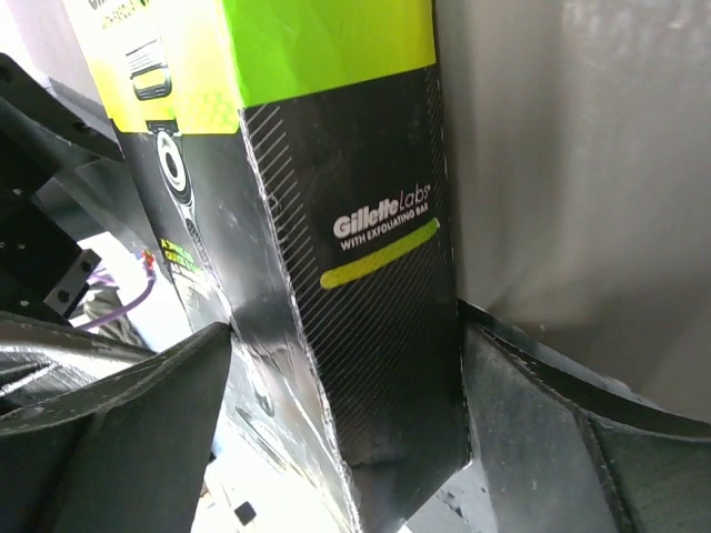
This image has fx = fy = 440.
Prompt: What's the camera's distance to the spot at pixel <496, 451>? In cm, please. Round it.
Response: 11

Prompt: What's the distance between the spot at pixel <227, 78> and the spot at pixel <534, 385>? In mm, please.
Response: 86

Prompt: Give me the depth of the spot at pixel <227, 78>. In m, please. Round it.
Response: 0.08

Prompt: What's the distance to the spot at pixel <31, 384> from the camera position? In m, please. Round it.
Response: 0.15

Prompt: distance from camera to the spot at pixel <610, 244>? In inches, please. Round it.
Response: 4

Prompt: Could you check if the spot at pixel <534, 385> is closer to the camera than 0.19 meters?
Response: Yes.

